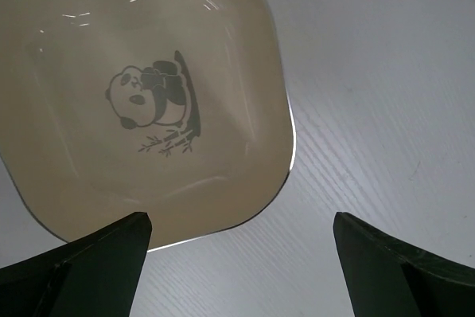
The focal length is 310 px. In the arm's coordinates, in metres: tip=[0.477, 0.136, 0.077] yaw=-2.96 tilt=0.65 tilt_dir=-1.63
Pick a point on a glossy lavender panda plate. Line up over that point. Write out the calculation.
Glossy lavender panda plate: pixel (142, 99)
Spot straight below the gripper: (229, 188)
Offset right in the picture ≈ -0.049 m
Offset up in the picture ≈ 0.056 m
Picture right, in the arm's axes = (cos(yaw), sin(yaw)) = (cos(-2.96), sin(-2.96)) = (-0.984, -0.181)
Picture up, in the arm's axes = (-sin(yaw), cos(yaw)) = (0.181, -0.984)
Move = offset right × picture right + offset up × picture up = -0.049 × (-0.984, -0.181) + 0.056 × (0.181, -0.984) = (0.058, -0.046) m
New position = tip + move = (0.477, 0.136) + (0.058, -0.046) = (0.535, 0.090) m
Length of the move = √(0.058² + (-0.046)²) = 0.074 m
Lined up already (within 0.02 m)? 0.074 ≥ 0.02, so no
